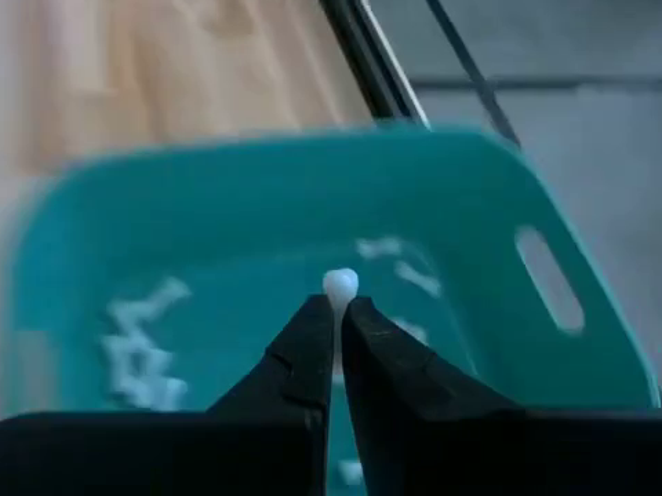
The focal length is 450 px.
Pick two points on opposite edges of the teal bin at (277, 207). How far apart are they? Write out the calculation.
Actual size: about 20.7 cm
Opposite edges: (9, 271), (590, 264)
Size in pixels = sqrt((590 - 9)^2 + (271 - 264)^2) = 581 px
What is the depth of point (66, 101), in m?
0.248
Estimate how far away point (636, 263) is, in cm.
146.7
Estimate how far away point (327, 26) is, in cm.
32.9
